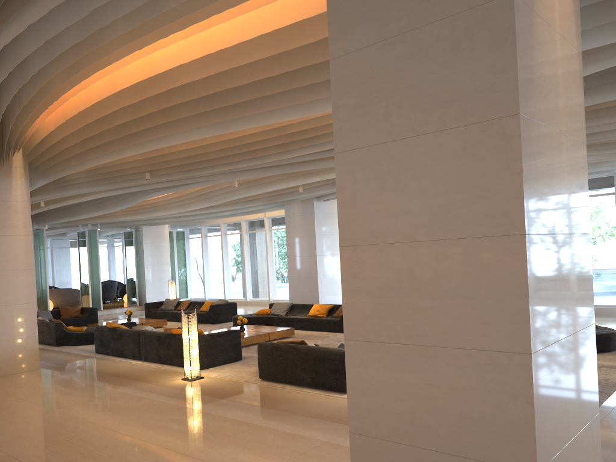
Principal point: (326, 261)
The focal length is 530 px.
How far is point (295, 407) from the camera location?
650 cm

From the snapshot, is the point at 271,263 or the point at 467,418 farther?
the point at 271,263

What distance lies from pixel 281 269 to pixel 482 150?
59.3 ft

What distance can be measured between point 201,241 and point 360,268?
21.0m

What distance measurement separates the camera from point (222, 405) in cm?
679

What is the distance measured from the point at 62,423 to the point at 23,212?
513cm

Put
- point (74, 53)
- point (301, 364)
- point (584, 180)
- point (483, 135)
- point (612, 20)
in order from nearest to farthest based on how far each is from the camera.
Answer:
point (483, 135) → point (584, 180) → point (612, 20) → point (74, 53) → point (301, 364)

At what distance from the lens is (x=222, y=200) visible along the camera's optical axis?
1508 cm

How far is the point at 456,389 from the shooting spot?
10.0ft

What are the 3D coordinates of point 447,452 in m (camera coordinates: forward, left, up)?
(3.12, -0.71, -1.11)

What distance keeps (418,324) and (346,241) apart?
74 cm

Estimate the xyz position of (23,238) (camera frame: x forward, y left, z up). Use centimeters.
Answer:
(983, 558, 43)

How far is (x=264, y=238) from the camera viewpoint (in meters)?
21.3

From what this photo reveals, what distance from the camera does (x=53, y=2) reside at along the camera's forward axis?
3.41 meters

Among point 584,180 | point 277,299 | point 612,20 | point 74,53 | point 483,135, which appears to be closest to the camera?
point 483,135

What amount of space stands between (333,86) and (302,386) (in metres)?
4.92

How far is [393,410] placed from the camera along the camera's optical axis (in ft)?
11.0

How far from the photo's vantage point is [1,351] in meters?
9.48

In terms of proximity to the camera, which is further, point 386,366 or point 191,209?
point 191,209

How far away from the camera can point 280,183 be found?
12.5m

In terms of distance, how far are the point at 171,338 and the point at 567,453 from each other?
759 cm

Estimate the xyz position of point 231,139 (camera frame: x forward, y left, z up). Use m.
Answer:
(8.96, 1.60, 2.06)

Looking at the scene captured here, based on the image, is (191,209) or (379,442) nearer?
(379,442)
